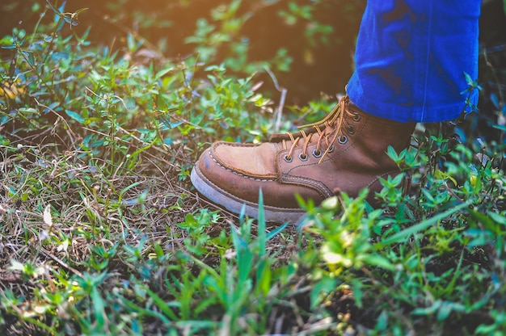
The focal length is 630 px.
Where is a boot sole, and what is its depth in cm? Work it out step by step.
Location: (240, 203)
Opposite edges: (190, 179), (296, 221)
Apparent span = √((296 − 190)² + (221 − 179)²) = 114 px
Physical span ≈ 14.1 cm
Distance = focal length × physical span / apparent span = 630 × 14.1 / 114 = 77.9 cm
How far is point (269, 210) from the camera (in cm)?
77.4
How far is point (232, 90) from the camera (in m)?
0.910
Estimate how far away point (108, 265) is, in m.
0.690
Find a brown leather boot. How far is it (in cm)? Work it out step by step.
Location: (302, 164)
Opposite edges: (197, 190), (412, 132)
Apparent span = √((412 − 197)² + (190 − 132)²) = 223 px
Physical span ≈ 27.4 cm
Distance = focal length × physical span / apparent span = 630 × 27.4 / 223 = 77.4 cm
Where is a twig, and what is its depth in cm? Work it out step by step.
Location: (281, 99)
Opposite edges: (268, 68), (278, 131)
Apparent span = √((278 − 268)² + (131 − 68)²) = 64 px
Physical span ≈ 10.0 cm
Distance = focal length × physical span / apparent span = 630 × 10.0 / 64 = 98.4 cm
